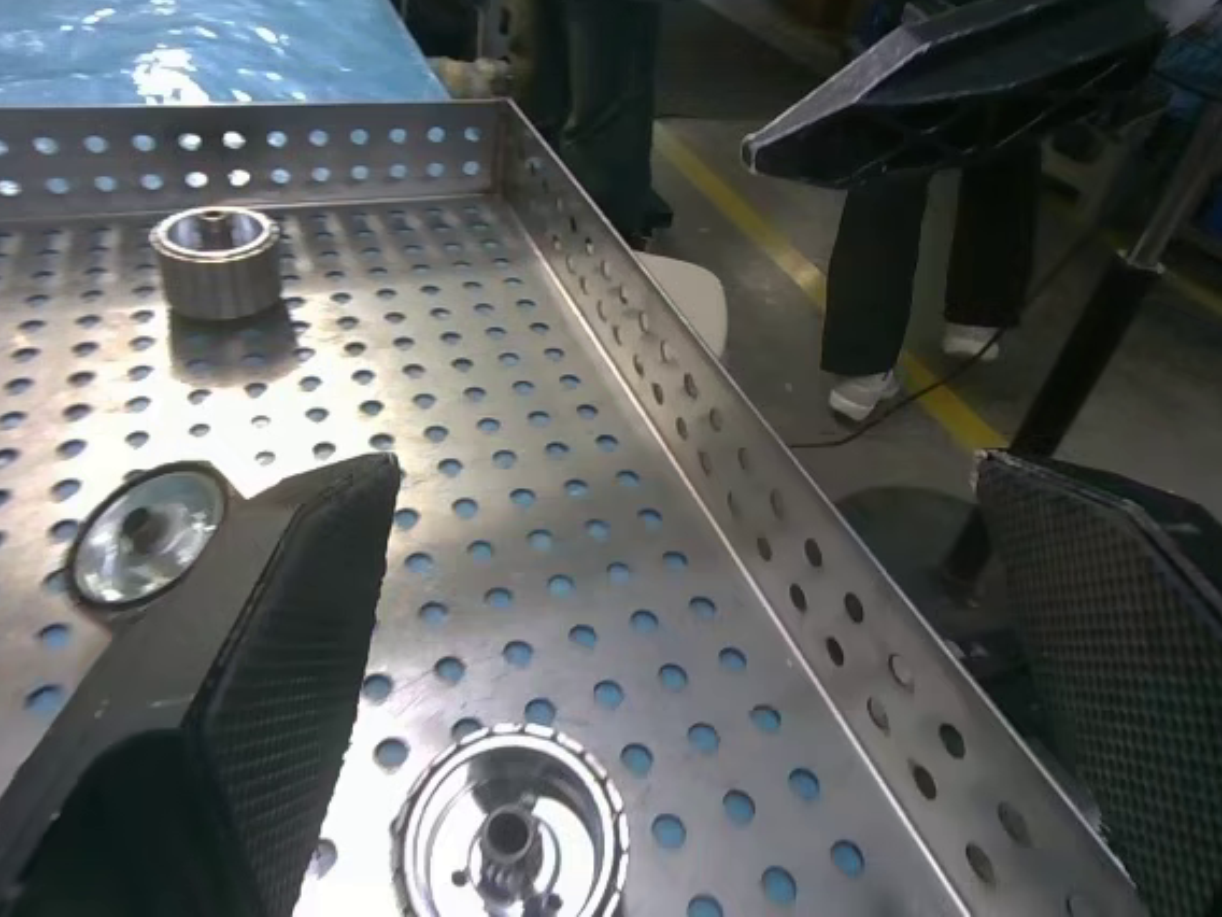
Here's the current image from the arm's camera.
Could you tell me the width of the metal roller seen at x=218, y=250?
3.6 cm or so.

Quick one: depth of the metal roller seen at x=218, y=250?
Roughly 27.4 cm.

